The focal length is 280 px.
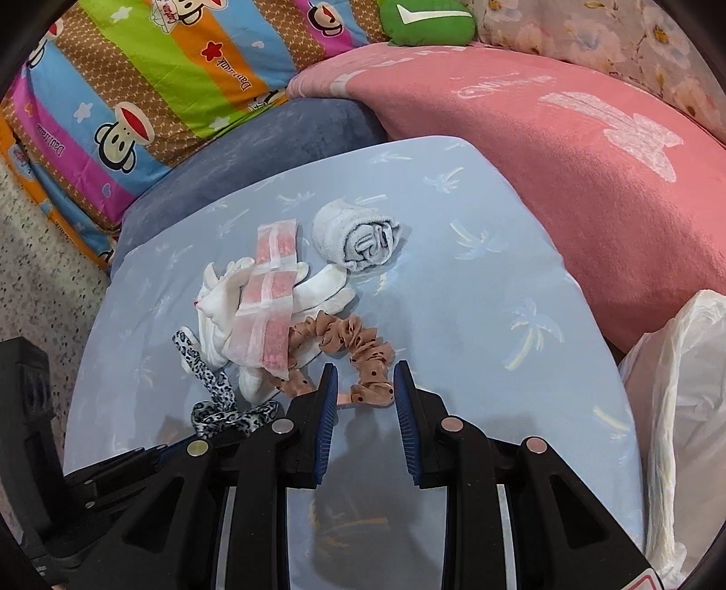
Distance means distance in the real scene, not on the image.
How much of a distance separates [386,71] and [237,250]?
1.689 ft

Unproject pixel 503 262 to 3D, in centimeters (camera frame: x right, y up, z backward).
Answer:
(10.1, 3.1, -18.6)

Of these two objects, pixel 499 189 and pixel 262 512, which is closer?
pixel 262 512

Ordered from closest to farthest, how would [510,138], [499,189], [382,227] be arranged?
[382,227] < [499,189] < [510,138]

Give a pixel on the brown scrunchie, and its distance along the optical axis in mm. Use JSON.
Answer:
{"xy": [358, 353], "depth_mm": 162}

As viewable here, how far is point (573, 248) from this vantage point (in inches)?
10.62

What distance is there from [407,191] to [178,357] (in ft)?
0.89

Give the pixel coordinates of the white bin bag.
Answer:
(680, 400)

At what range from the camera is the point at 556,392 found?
0.421ft

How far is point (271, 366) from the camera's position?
0.15 metres

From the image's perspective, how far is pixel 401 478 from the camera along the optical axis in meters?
0.13

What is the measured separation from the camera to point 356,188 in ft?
0.91

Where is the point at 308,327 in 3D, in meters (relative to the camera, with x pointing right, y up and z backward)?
(-0.035, -0.014, -0.172)

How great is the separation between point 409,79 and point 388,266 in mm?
419

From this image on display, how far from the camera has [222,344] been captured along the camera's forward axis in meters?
0.18

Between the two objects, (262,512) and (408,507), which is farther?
(408,507)

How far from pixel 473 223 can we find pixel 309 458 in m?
0.21

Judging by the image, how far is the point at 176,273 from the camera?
0.29m

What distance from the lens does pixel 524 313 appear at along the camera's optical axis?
0.528 feet
